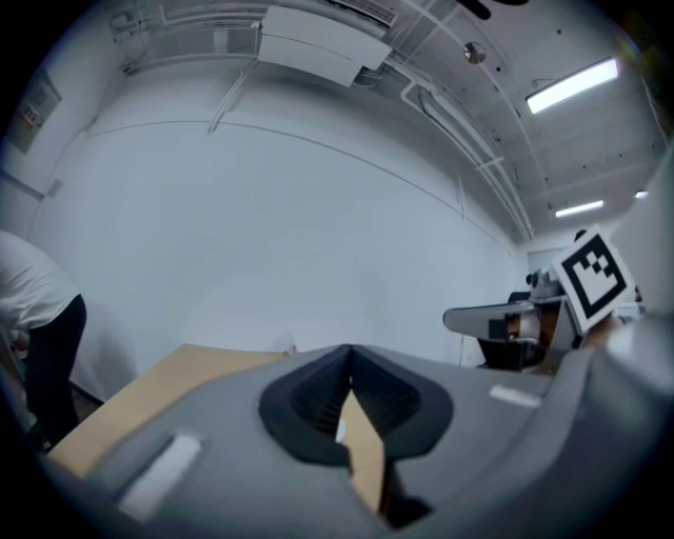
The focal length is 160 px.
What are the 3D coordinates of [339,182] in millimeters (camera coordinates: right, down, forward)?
(-10, -636, 1095)

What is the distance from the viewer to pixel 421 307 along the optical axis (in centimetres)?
124.1

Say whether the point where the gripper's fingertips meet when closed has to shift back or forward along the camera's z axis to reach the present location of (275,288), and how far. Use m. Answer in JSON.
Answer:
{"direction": "forward", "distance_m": 0.713}

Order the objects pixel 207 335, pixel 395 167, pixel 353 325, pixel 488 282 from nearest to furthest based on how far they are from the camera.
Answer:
pixel 207 335 → pixel 353 325 → pixel 395 167 → pixel 488 282

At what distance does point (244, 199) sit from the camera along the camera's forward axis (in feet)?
2.670

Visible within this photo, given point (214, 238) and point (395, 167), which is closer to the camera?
point (214, 238)

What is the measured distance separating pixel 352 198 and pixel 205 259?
1019mm

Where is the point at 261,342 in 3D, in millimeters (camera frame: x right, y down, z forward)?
(-424, 400, 754)

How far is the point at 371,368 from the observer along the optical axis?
0.264 feet

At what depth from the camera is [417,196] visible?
1442mm

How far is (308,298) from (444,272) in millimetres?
1366

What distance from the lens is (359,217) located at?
1.115m

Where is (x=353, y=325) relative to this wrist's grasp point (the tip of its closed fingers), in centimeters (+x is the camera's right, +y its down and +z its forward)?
(7.0, 31.3, 85.9)

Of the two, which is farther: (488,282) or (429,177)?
(488,282)

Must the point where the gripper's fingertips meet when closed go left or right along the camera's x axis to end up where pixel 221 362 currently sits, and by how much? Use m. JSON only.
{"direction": "left", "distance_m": 0.559}

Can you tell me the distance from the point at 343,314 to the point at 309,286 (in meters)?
0.274

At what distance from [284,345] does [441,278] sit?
147.2cm

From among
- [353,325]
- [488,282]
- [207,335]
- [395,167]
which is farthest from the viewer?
[488,282]

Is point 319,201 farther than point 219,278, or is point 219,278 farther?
point 319,201

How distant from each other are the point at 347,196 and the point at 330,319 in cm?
86.0

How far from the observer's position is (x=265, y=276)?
812 millimetres

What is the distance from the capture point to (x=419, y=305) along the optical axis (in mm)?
1232

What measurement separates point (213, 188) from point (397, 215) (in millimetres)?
1355

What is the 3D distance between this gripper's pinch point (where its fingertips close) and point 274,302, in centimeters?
80.2

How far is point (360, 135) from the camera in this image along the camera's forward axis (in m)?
1.282

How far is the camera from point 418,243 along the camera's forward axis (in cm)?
133.0

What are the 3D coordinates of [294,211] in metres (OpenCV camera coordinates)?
(-0.287, -0.353, 0.928)
